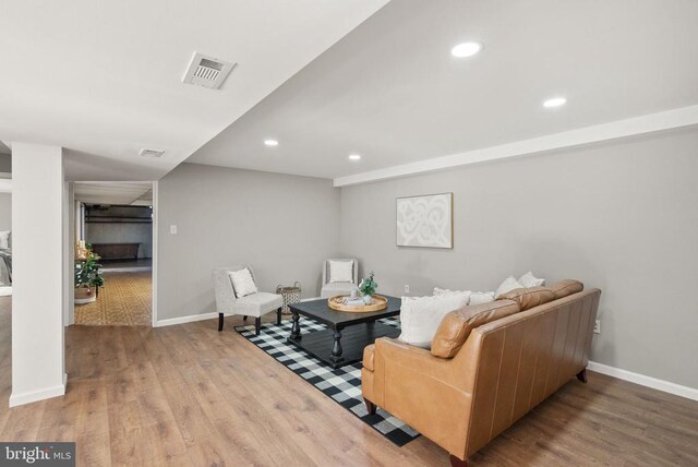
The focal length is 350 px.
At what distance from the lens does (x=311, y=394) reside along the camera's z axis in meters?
2.77

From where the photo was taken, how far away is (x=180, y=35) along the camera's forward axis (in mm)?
1239

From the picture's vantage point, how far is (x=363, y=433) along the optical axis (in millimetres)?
2238

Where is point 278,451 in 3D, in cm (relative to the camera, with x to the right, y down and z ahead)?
(-42, 130, 207)

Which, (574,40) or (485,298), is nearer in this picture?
(574,40)

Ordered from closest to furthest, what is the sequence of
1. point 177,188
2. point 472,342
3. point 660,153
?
1. point 472,342
2. point 660,153
3. point 177,188

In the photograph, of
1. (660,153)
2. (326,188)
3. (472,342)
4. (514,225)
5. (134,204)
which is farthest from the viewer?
(134,204)

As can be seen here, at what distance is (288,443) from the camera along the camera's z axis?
2.15 meters

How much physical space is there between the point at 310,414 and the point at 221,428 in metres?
0.60

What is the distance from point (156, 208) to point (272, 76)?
378cm

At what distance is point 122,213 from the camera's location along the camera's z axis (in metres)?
13.6

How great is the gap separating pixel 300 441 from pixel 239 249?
3.59 metres

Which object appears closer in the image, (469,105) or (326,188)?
(469,105)

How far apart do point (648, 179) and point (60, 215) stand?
4891mm

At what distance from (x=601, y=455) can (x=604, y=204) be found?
7.08 ft

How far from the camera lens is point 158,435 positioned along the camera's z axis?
87.4 inches

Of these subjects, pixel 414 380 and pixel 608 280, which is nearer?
pixel 414 380

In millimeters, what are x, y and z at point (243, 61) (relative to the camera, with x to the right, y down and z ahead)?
(-435, -710, 1430)

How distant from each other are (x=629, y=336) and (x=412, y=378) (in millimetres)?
2390

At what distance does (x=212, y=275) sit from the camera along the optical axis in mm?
5027

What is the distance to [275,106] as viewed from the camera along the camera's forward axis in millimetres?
2678

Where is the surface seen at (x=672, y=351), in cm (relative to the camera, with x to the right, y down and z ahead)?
(268, 98, 287)

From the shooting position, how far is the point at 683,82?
7.23ft
